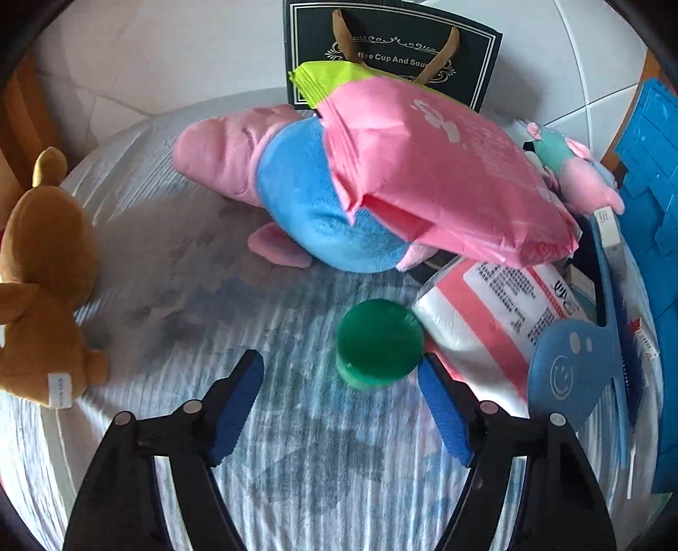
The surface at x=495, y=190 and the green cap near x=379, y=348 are 3.2 in apart.
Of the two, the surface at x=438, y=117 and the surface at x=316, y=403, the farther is the surface at x=316, y=403.
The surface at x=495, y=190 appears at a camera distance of 3.0 in.
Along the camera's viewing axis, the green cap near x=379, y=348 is 4.4 in out.
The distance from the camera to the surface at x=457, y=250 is 3.2 in.
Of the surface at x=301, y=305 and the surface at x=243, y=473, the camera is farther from the surface at x=301, y=305.
